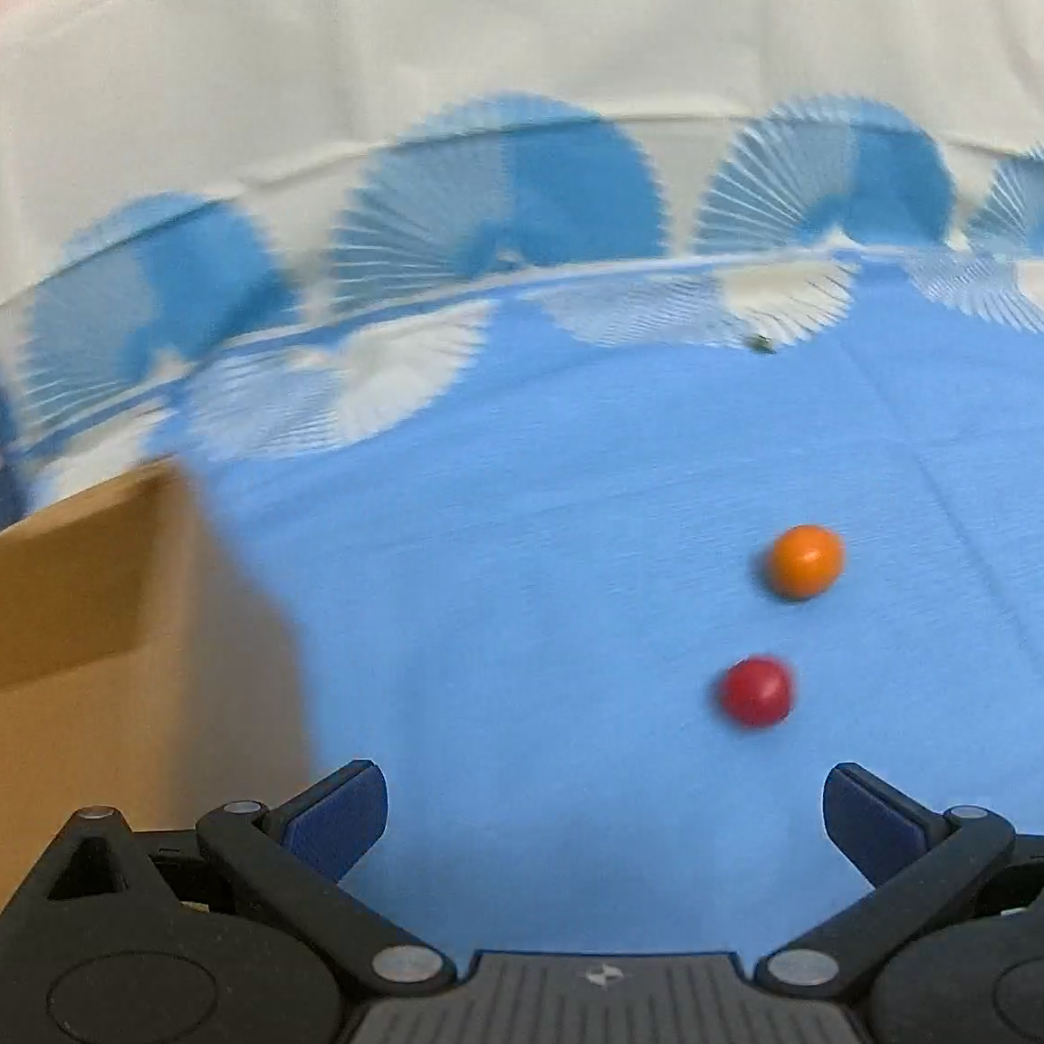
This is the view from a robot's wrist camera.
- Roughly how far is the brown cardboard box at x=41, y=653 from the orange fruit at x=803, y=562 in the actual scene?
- 16 inches
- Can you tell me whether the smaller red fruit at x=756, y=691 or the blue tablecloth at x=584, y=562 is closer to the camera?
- the smaller red fruit
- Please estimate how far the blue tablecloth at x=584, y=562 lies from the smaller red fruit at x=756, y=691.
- 5 inches
